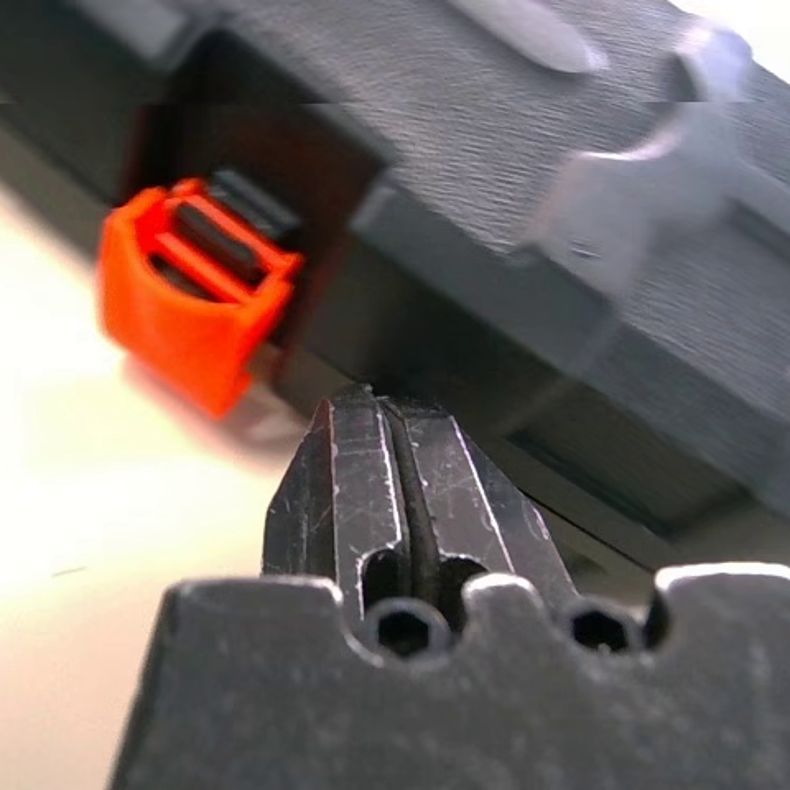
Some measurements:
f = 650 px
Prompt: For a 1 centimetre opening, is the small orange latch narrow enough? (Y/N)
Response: N.

